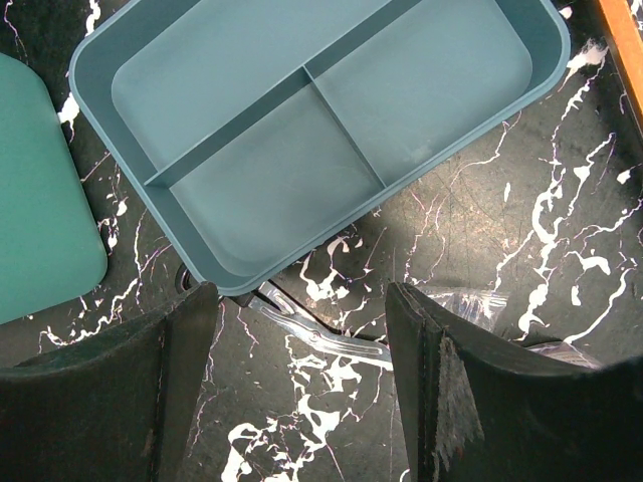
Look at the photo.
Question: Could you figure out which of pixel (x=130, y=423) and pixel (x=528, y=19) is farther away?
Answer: Pixel (x=528, y=19) is deeper.

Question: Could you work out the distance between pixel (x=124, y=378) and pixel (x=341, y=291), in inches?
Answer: Best guess: 6.4 inches.

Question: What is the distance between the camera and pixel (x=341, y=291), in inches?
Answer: About 9.1 inches.

